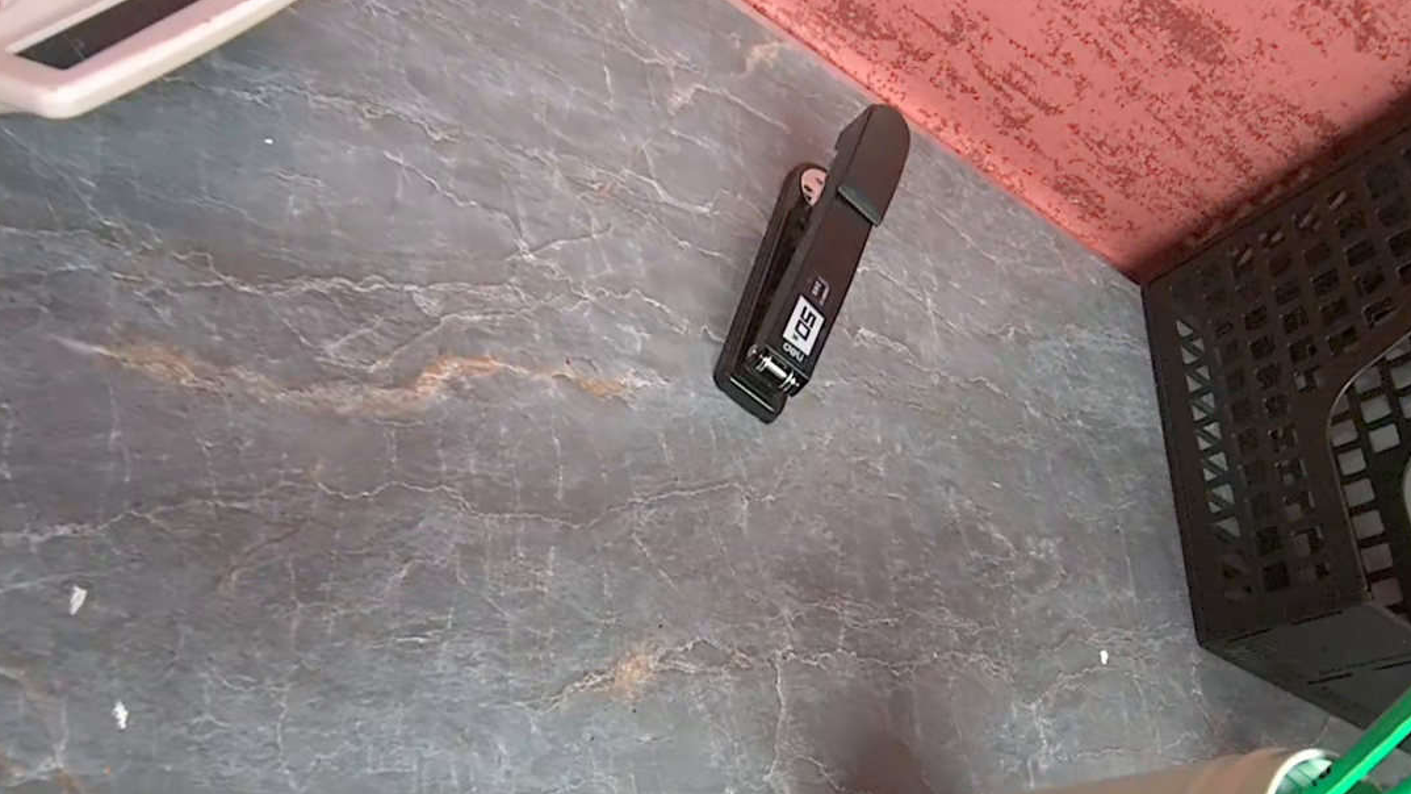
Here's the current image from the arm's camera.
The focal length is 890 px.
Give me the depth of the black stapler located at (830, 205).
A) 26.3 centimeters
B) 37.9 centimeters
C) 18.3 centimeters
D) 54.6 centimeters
B
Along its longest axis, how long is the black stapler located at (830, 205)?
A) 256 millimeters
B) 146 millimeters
B
